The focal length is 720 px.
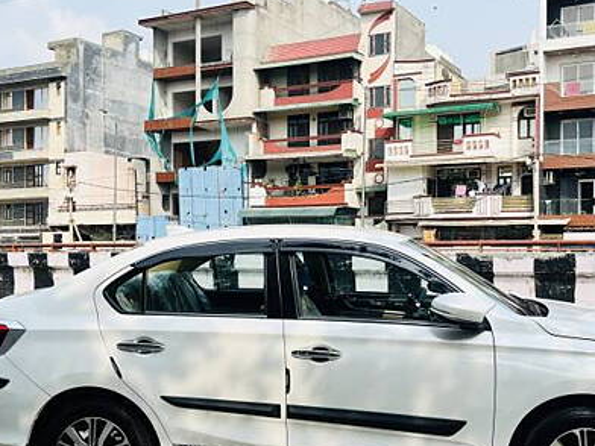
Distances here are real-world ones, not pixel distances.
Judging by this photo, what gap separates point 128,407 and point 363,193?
33224 mm

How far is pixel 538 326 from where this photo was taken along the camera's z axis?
3724mm

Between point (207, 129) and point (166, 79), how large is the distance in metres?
4.40

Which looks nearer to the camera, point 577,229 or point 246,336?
point 246,336

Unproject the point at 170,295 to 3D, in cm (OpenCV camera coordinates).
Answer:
(-72, 41, 418)

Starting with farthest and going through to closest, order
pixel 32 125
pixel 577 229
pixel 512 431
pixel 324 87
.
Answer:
pixel 32 125
pixel 324 87
pixel 577 229
pixel 512 431

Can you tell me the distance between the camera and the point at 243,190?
39982 mm

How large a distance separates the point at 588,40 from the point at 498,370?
1304 inches

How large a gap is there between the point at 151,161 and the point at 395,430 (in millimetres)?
43263

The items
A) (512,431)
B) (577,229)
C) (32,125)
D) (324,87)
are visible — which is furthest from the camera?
(32,125)

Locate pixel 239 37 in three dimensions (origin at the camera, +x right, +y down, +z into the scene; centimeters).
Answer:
(-323, -1032, 4062)

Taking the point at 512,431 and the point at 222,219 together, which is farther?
the point at 222,219

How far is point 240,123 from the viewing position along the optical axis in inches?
1609

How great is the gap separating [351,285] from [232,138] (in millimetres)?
37672

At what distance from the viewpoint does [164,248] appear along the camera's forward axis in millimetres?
4249

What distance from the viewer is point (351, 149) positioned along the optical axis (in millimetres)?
37681

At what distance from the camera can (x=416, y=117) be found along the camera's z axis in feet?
118

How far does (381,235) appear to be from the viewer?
417 cm

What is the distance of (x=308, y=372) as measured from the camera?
382cm

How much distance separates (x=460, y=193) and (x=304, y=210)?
8.47 meters

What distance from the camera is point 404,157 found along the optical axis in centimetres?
3588

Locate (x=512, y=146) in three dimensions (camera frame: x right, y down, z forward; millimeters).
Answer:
(10134, -3618, 33865)

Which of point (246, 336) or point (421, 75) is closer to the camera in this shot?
point (246, 336)
